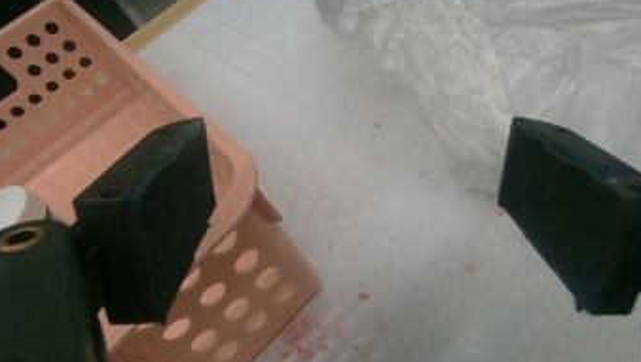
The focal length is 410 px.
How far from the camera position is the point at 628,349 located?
0.130 metres

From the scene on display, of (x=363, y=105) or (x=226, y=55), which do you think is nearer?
(x=363, y=105)

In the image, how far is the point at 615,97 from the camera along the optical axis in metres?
0.184

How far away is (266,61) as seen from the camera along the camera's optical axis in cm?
30.4

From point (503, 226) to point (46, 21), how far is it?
32.5cm

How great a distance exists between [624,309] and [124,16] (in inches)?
67.93

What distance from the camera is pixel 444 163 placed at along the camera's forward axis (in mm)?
197

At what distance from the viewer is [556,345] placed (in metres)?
0.138

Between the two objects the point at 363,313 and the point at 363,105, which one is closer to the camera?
the point at 363,313

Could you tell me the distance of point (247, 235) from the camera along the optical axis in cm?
13.1

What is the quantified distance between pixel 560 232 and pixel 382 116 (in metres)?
0.153

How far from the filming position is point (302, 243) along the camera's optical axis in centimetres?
20.0

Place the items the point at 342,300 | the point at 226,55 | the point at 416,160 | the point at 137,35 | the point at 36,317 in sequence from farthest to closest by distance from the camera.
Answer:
1. the point at 137,35
2. the point at 226,55
3. the point at 416,160
4. the point at 342,300
5. the point at 36,317

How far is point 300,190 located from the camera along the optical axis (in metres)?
0.219

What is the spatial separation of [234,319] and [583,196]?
0.118m

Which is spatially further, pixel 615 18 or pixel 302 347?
pixel 615 18

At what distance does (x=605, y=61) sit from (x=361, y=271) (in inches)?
6.28

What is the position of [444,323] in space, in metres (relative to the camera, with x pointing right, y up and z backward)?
(0.047, -0.054, -0.156)

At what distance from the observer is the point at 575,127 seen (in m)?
0.182

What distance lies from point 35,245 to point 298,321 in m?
0.125

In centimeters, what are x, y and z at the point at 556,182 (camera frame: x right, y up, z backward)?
(5.0, 0.0, -8.5)

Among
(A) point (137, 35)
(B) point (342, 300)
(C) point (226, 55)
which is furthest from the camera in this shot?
(A) point (137, 35)

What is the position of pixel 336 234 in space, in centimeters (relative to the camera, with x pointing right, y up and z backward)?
(0.8, -2.5, -19.6)
